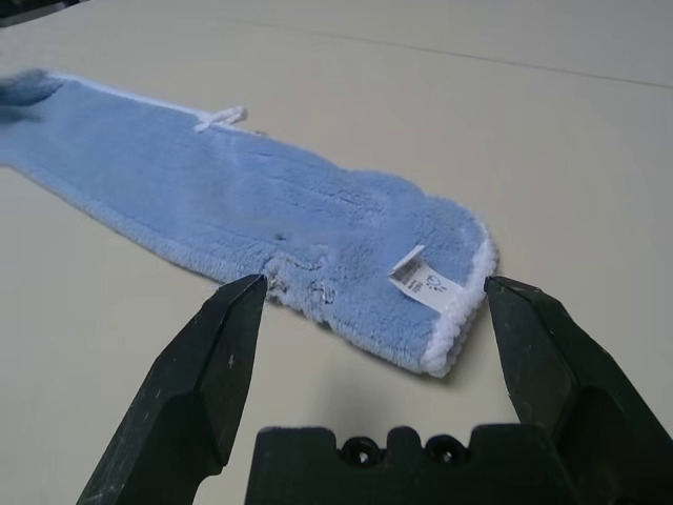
distance from camera to the white tag located at x=419, y=280, in inches?
Answer:
7.7
I'd like the distance from the camera to the point at x=34, y=236. Use inches.
Answer:
10.7
Which is nearer in depth, the point at x=25, y=108 or the point at x=198, y=350?
Answer:
point at x=198, y=350
From this vantage point, how far off is the point at x=359, y=207, in inches?
Answer:
9.2
At what distance from the camera does the point at x=585, y=426 appear, in inches?
Answer:
3.0
From the camera's point of view, which is nearer: the point at x=477, y=458 or the point at x=549, y=177?
Answer:
point at x=477, y=458
If you measured straight from the point at x=25, y=108 to the white tag located at x=419, y=280 with a ruler, what would you get, in inches?
Answer:
15.6
